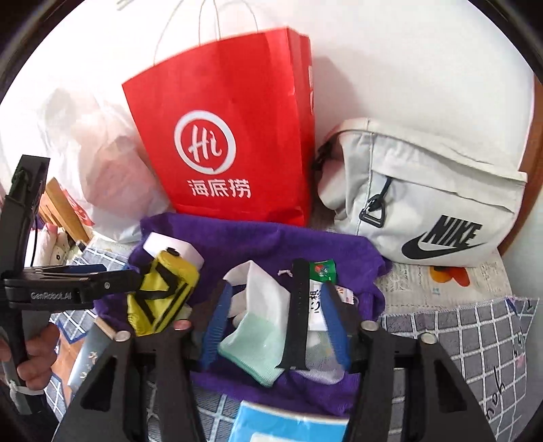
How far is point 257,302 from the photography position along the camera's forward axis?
0.189 meters

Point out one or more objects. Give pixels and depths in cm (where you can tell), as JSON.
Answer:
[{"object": "red paper bag", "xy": [231, 143], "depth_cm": 21.5}, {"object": "white Nike bag", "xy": [431, 204], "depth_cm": 19.0}, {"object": "towel", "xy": [258, 241], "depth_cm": 28.9}, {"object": "blue packet", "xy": [288, 425]}, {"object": "black watch strap", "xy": [299, 313], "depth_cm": 20.1}]

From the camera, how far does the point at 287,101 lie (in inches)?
6.80

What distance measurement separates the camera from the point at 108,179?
0.800ft

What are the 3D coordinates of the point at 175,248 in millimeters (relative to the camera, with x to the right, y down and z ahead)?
(-132, 22, 252)

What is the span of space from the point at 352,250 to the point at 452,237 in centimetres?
14.1

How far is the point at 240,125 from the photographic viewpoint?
0.198m

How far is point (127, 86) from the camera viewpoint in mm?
172

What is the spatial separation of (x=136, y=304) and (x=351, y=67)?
1.357 feet

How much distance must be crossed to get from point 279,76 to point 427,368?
225 mm

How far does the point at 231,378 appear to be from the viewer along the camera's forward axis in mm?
167

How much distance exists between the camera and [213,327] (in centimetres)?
8.2

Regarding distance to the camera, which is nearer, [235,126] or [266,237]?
[235,126]

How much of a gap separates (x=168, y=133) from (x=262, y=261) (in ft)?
0.696

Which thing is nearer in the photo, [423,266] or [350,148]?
[350,148]

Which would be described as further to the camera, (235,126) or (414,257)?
(414,257)

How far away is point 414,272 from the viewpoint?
0.247 metres

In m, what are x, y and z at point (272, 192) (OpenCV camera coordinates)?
(-0.004, -0.048, 0.254)
